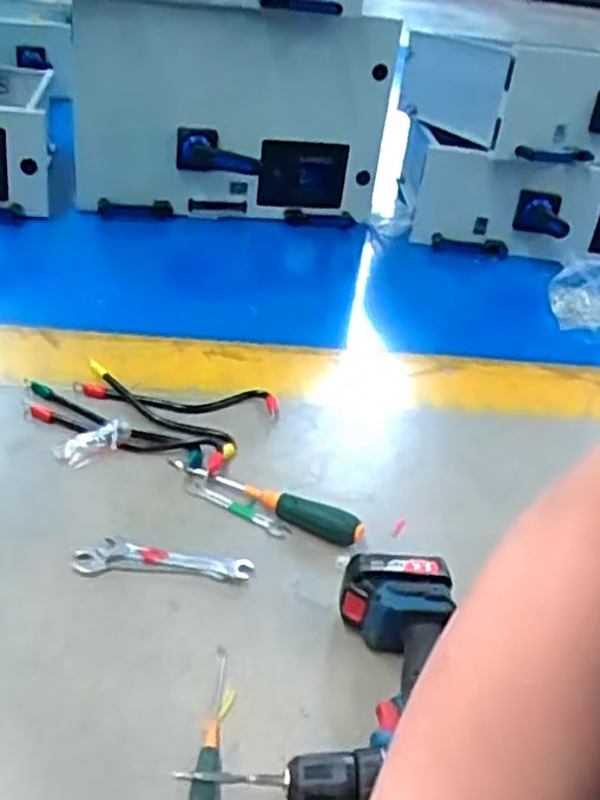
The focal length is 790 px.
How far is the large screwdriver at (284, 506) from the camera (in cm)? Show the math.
Edges: (205, 479), (363, 532)
Actual size parallel to the image plane ≈ 17.4 cm
Size in pixels = sqrt((363 - 205)^2 + (532 - 479)^2) = 167 px
Distance = focal length * actual size / size in pixels = 790 * 17.4 / 167 = 82.3 cm
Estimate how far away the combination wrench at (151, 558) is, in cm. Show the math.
Edges: (72, 556), (254, 565)
Actual size parallel to the image plane ≈ 17.2 cm
Size in pixels = sqrt((254 - 72)^2 + (565 - 556)^2) = 182 px
Distance = focal length * actual size / size in pixels = 790 * 17.2 / 182 = 74.7 cm
